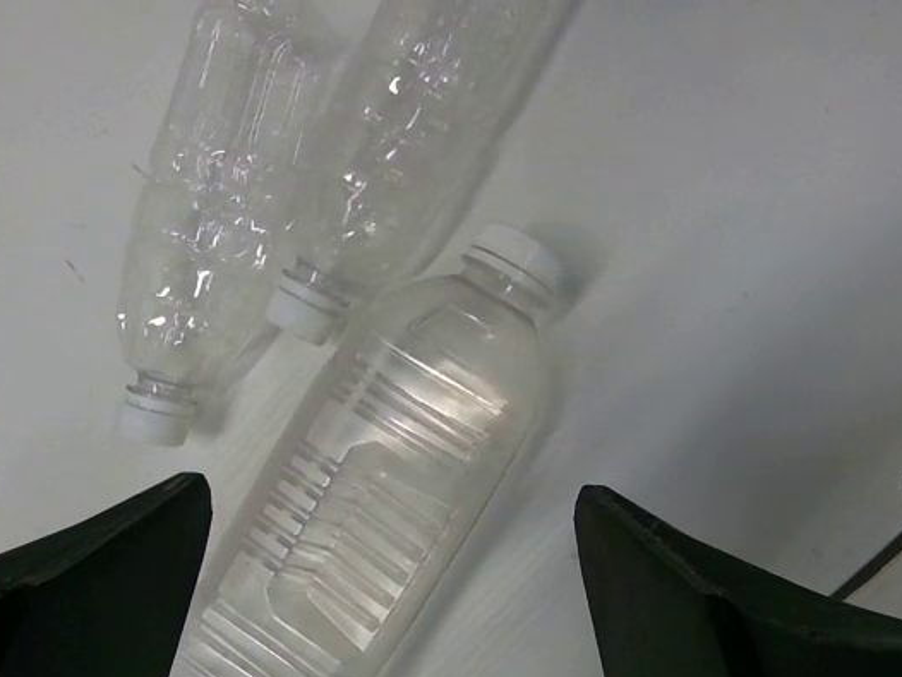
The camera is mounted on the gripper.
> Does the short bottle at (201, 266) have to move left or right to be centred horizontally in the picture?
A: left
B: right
B
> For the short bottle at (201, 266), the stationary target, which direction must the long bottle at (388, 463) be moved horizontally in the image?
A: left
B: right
A
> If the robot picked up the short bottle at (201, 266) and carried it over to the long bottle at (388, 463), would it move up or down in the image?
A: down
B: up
A
